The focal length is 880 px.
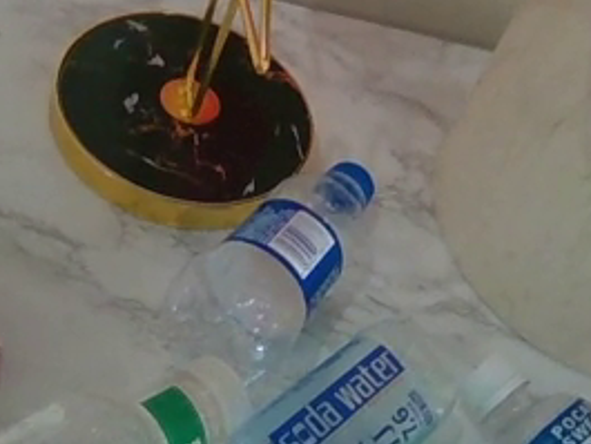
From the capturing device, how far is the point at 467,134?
0.517 m

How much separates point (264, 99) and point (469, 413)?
220 mm

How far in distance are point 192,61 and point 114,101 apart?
6.3 centimetres

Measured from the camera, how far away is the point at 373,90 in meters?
0.602

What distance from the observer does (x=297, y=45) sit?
60.5 centimetres

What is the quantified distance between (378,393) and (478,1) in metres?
0.385

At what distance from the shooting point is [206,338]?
0.396 meters

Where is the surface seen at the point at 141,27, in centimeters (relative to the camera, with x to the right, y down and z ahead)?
(-9.5, -12.0, 53.2)

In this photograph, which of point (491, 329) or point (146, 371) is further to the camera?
point (491, 329)

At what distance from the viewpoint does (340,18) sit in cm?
63.8

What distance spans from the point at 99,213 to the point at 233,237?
0.085m

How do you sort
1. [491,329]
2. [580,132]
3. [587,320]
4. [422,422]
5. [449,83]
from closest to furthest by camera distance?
[422,422], [580,132], [587,320], [491,329], [449,83]

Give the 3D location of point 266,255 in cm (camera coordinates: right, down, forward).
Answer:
(-1.4, 1.5, 41.5)

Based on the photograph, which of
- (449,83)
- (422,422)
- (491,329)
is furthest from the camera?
(449,83)

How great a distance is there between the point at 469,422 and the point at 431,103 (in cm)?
25.7

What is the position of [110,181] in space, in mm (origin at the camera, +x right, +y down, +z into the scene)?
(-98, -22, 463)

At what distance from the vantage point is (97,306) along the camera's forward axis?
0.433 meters

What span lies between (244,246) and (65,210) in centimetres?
10.7

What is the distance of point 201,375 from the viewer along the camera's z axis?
0.385 metres

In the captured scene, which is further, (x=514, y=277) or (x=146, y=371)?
(x=514, y=277)

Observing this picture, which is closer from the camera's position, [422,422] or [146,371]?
[422,422]

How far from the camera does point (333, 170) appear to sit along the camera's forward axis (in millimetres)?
499

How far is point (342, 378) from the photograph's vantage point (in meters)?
0.389
